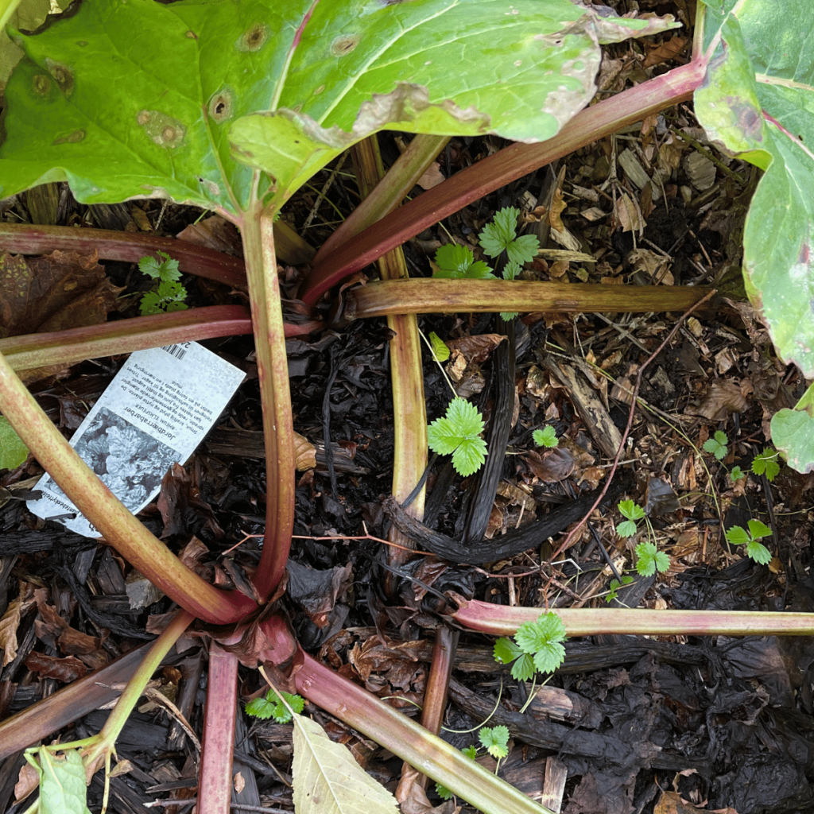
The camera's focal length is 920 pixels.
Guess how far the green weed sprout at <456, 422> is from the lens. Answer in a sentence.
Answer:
The green weed sprout at <456, 422> appears at a camera distance of 0.661m.
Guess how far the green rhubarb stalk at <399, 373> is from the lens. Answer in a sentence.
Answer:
The green rhubarb stalk at <399, 373> appears at a camera distance of 0.664m.
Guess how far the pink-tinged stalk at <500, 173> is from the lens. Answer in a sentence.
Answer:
The pink-tinged stalk at <500, 173> appears at a camera distance of 0.602m.
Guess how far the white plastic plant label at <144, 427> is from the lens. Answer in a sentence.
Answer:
The white plastic plant label at <144, 427> appears at a camera distance of 0.642m.
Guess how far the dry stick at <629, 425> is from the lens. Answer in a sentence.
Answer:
The dry stick at <629, 425> appears at a camera distance of 0.734m.
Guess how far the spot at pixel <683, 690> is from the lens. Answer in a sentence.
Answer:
The spot at pixel <683, 690> appears at a camera distance of 0.720m.
